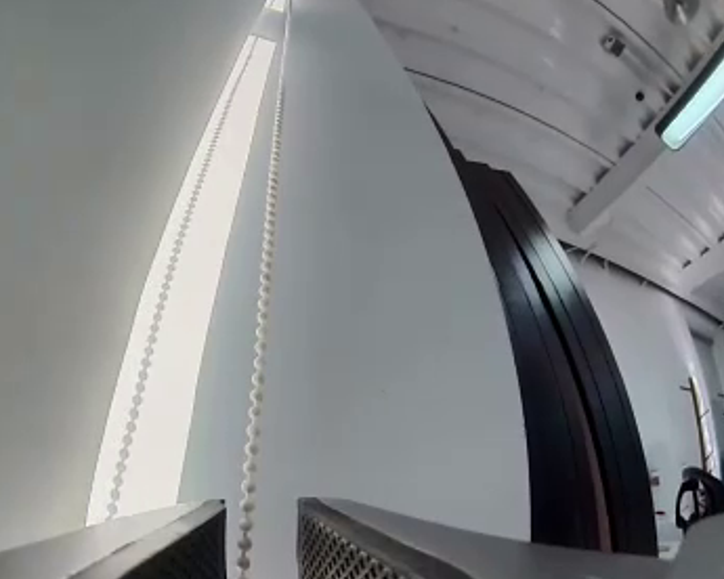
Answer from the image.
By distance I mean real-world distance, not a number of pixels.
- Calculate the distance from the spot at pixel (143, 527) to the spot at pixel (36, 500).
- Around 8.1 cm.
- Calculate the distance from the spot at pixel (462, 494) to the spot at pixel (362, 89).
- Around 38.7 cm.
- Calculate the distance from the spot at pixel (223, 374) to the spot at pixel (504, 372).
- Around 16.1 cm.
